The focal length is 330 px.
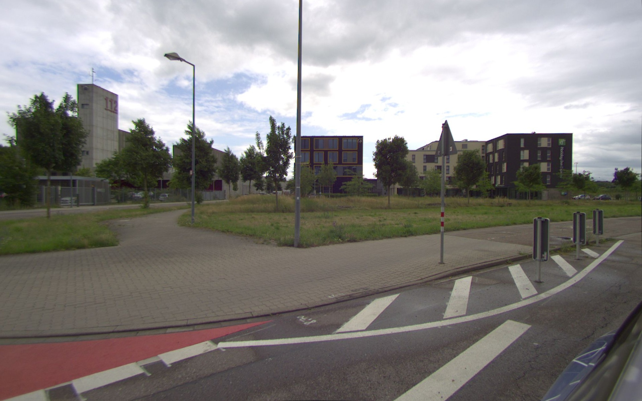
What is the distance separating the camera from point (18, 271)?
631 cm

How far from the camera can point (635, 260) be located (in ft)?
25.7

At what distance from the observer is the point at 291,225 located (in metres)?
15.4

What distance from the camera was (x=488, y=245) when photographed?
9400 millimetres

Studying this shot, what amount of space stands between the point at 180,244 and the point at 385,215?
48.2 feet

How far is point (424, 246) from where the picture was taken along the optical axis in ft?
30.1

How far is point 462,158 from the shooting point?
37.5m

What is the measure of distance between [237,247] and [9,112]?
15.8 m

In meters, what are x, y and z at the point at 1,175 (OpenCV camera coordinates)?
(-26.64, -1.72, 28.10)

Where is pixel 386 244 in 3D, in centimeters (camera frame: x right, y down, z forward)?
(199, 131, 944)

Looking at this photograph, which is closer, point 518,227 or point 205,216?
point 518,227

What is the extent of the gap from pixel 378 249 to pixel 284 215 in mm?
12893

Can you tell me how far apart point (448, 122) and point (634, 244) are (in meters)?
8.55

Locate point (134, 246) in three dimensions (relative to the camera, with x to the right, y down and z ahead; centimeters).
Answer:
(-511, 133, 930)

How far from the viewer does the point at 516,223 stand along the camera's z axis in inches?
643

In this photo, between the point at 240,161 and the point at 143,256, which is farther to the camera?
the point at 240,161

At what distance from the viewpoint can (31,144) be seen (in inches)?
635

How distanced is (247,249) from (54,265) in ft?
13.1

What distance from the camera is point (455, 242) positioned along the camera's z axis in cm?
1001

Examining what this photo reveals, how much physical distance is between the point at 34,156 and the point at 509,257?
21009mm

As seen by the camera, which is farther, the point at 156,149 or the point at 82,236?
the point at 156,149

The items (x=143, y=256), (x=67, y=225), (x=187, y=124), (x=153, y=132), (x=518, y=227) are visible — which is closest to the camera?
(x=143, y=256)

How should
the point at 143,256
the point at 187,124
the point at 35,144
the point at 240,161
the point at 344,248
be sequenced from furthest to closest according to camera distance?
the point at 240,161, the point at 187,124, the point at 35,144, the point at 344,248, the point at 143,256
